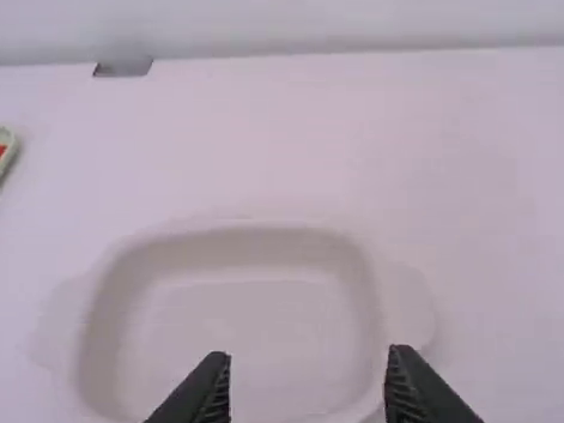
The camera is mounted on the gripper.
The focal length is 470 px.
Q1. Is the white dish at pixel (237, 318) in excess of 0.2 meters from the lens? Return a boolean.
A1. True

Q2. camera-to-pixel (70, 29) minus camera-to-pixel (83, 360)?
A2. 0.261 meters.

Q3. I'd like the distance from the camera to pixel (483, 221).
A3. 0.364 meters.

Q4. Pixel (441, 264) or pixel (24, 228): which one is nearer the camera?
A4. Pixel (441, 264).

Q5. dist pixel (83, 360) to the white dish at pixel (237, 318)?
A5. 0.098 meters.

